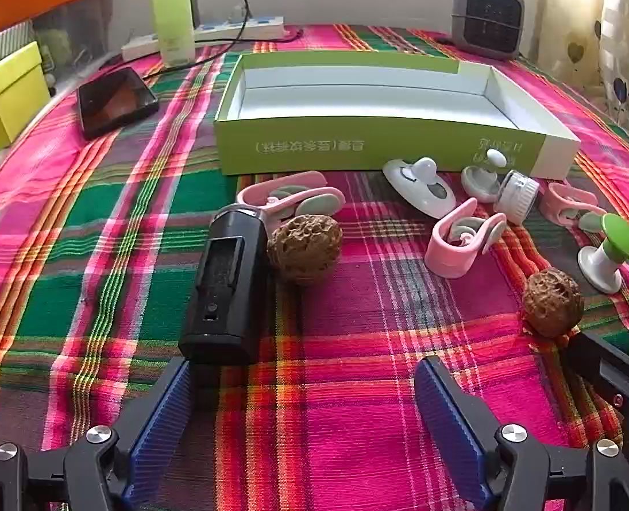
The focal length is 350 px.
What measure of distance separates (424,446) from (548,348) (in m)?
0.072

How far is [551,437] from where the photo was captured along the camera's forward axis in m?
0.098

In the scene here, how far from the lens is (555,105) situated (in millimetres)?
330

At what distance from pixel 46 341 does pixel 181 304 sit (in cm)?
7.1

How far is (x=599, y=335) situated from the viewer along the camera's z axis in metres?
0.127

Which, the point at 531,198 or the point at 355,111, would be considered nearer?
the point at 531,198

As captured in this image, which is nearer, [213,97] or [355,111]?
[355,111]

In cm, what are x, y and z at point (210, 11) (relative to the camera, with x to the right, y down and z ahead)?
(-20.0, -48.5, 55.6)

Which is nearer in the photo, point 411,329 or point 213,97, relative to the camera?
point 411,329

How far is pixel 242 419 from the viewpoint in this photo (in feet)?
0.356

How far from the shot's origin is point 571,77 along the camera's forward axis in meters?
0.581

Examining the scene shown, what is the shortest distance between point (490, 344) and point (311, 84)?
266 millimetres

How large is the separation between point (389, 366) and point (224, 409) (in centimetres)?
6.1

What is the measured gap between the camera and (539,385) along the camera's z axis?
0.114 m

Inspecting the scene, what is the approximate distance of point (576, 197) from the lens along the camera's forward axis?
178 millimetres

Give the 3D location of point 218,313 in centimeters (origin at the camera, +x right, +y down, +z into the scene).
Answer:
(-3.3, 2.0, 11.7)

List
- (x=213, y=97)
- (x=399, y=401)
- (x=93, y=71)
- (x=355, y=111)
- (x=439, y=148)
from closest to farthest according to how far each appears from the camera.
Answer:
(x=399, y=401) → (x=439, y=148) → (x=355, y=111) → (x=213, y=97) → (x=93, y=71)

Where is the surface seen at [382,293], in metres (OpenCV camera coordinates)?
(0.029, 0.016, 0.146)

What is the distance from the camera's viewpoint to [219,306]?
0.388 feet

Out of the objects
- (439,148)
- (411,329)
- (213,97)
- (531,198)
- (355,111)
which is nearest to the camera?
(411,329)

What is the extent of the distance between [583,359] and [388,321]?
0.088m

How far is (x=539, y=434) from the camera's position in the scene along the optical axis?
0.100 m

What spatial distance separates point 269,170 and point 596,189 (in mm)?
249
